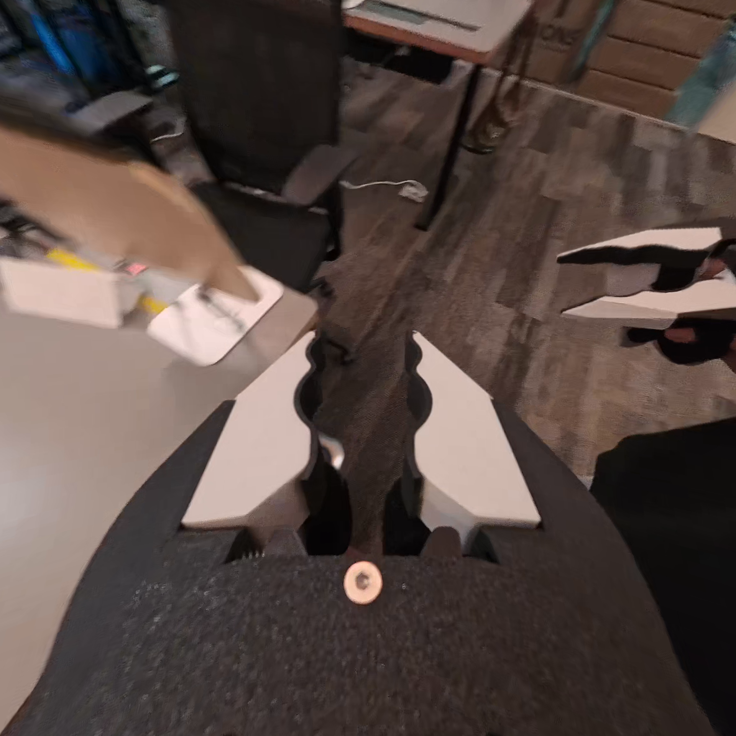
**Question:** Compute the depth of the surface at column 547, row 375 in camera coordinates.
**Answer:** roughly 1.40 metres

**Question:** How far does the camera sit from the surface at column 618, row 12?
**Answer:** roughly 2.20 metres

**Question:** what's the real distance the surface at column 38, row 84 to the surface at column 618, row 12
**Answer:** roughly 4.19 metres

